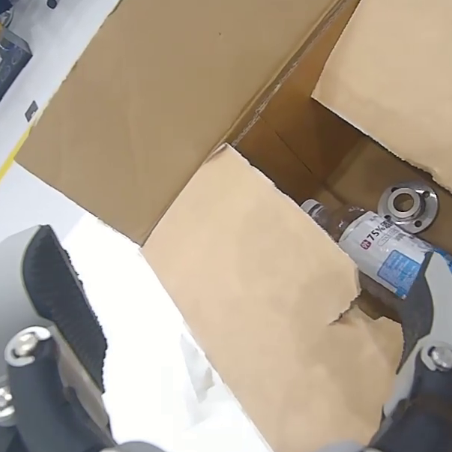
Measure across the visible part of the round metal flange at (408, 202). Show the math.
Physical size ≈ 5.6 cm
Edges: (386, 188), (434, 219)
Size in the image = √((434 - 386)² + (219 - 188)²) = 57 px
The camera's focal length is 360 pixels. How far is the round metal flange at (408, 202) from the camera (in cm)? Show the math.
Depth = focal length × physical size / size in the image = 360 × 5.6 / 57 = 35.4 cm
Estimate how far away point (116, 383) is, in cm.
50.3
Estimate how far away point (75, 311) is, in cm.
10.1
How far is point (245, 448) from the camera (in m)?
0.39
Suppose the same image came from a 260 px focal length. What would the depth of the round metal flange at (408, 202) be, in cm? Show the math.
Depth = focal length × physical size / size in the image = 260 × 5.6 / 57 = 25.5 cm
